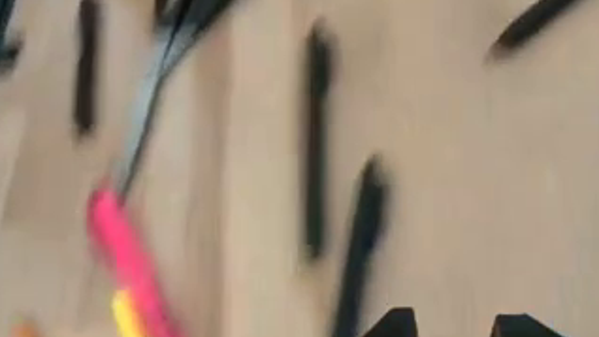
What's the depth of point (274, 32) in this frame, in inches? around 14 in
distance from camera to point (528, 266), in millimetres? around 221 mm
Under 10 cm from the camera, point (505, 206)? no
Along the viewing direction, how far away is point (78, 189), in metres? around 0.35 m
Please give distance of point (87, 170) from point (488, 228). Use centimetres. around 23 cm
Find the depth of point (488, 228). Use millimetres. around 237 mm
